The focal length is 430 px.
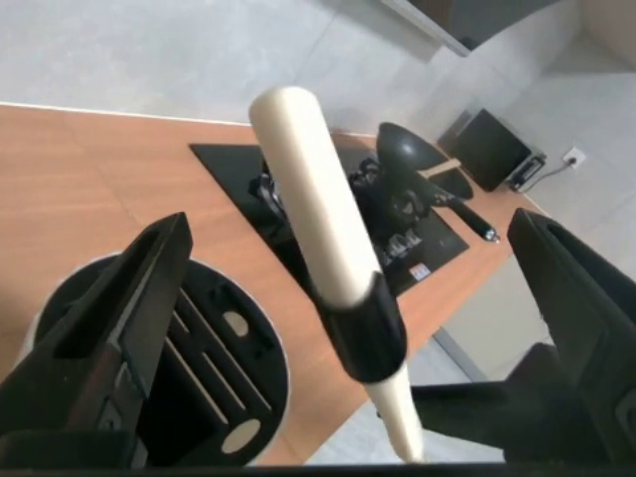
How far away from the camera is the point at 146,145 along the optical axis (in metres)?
0.688

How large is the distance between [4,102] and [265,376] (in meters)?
0.583

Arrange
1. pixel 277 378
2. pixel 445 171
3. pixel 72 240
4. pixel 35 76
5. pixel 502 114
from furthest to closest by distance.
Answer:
1. pixel 502 114
2. pixel 445 171
3. pixel 35 76
4. pixel 72 240
5. pixel 277 378

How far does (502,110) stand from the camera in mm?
1999

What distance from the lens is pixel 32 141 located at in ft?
1.783

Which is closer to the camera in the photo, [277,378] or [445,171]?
[277,378]

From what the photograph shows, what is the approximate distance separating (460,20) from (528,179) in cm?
115.9

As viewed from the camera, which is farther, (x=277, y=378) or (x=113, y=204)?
(x=113, y=204)

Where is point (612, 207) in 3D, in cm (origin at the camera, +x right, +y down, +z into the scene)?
(126.0, -13.3, 181.6)

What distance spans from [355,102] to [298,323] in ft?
2.494

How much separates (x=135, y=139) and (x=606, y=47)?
1899 millimetres

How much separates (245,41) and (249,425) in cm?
73.5

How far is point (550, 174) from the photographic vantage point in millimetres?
1926

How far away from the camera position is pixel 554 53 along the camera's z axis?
181.5cm

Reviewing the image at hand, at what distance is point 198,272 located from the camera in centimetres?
27.4

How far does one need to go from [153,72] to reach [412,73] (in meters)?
0.777

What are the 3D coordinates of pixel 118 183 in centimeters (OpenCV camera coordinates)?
(-27.1, -7.5, 58.6)

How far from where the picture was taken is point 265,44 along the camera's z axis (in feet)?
2.690

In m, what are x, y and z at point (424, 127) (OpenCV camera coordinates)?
(0.397, -0.412, 1.608)

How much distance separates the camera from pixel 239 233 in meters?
0.670

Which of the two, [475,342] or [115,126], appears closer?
[115,126]

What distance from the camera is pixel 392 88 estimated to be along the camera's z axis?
48.62 inches

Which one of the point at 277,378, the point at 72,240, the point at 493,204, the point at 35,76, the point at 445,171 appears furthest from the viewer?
the point at 493,204
